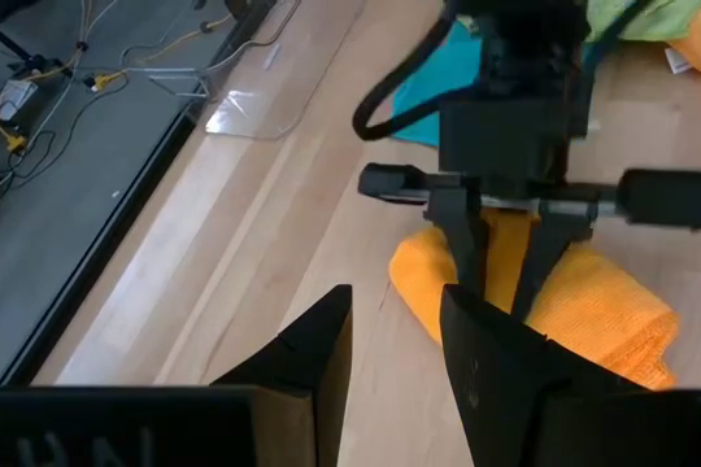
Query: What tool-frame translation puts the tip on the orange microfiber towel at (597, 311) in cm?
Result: Right 12.6 centimetres, down 6.6 centimetres, forward 11.4 centimetres
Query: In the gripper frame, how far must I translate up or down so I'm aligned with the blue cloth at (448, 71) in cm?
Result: Up 6.7 centimetres
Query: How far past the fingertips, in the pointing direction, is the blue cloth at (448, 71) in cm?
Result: 30.4 centimetres
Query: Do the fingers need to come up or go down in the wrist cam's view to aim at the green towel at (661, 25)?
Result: Up
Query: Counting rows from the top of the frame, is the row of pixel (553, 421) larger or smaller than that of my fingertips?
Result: Larger
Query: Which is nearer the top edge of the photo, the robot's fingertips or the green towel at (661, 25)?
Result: The green towel at (661, 25)
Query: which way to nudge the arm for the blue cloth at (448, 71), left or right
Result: Right
